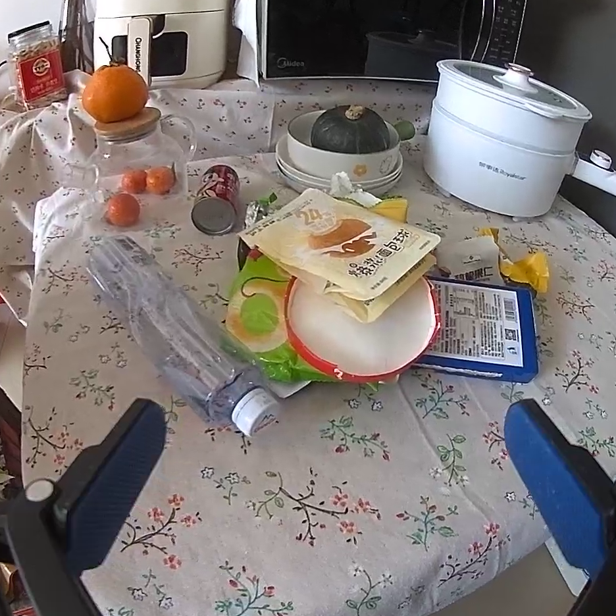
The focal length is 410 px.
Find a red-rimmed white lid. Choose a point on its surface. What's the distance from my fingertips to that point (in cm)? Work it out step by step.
Where the fingertips would meet: at (333, 394), depth ≈ 13.1 cm
Red-rimmed white lid: at (345, 348), depth ≈ 28.5 cm
Ahead = object depth - fingertip depth = 28.5 - 13.1 = 15.4 cm
Right of the fingertips ≈ 0.8 cm
Down from the fingertips ≈ 0.7 cm
Straight-line distance = √(ahead² + right² + down²) = √(15.4² + 0.8² + 0.7²) = 15.4 cm
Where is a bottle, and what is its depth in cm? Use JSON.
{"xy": [191, 351], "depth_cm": 26.5}
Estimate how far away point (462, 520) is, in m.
0.234
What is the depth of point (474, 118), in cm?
45.7
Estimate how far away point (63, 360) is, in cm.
30.0
